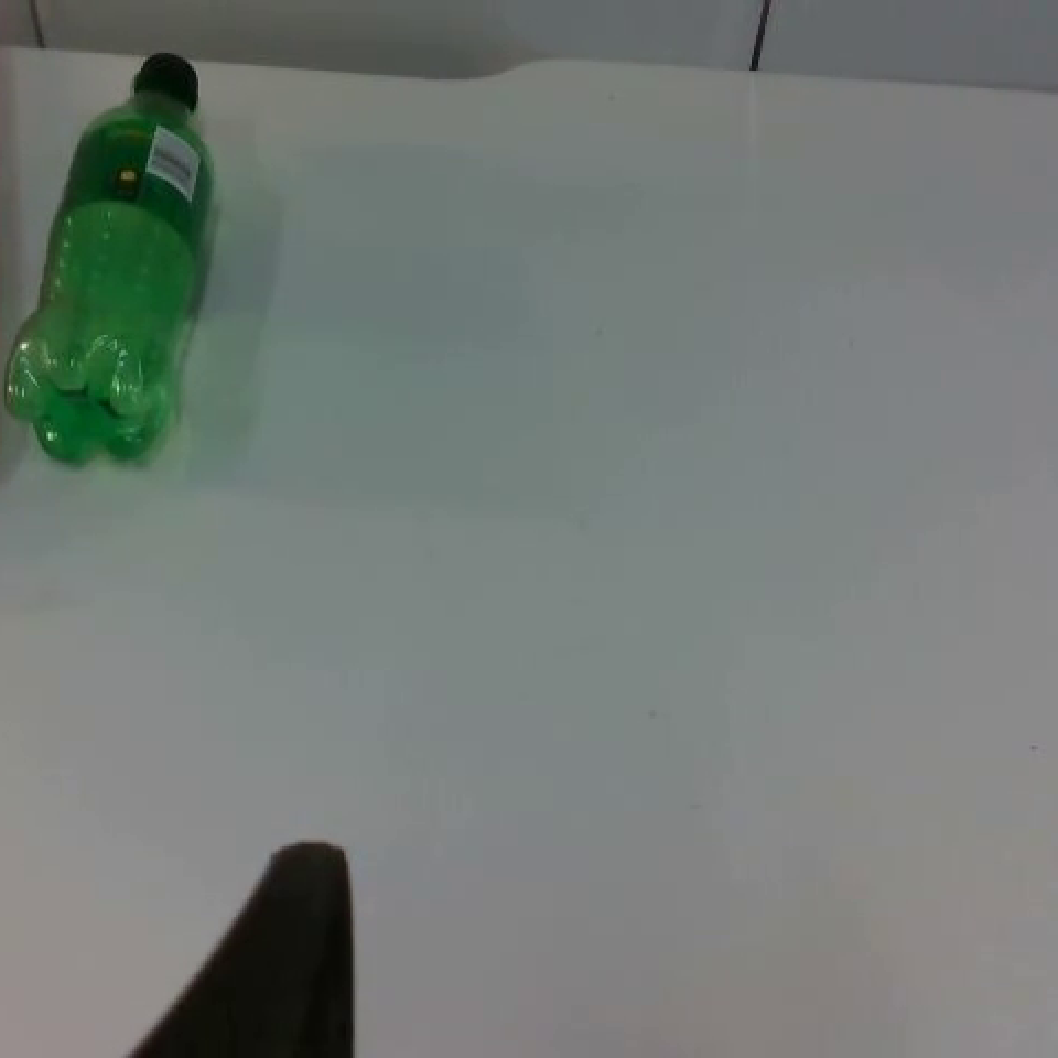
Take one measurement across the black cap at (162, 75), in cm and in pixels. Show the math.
True size ≈ 2.7 cm
Endpoints: (141, 68), (197, 87)
Size in pixels = sqrt((197 - 141)^2 + (87 - 68)^2) = 59 px
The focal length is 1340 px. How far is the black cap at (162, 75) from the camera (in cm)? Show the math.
Distance from the camera = focal length * true size / size in pixels = 1340 * 2.7 / 59 = 61.3 cm
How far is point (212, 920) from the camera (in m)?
0.404
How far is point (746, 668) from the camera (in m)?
0.459
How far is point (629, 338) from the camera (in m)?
0.568
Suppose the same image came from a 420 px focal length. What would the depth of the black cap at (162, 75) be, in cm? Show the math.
Distance from the camera = focal length * true size / size in pixels = 420 * 2.7 / 59 = 19.2 cm
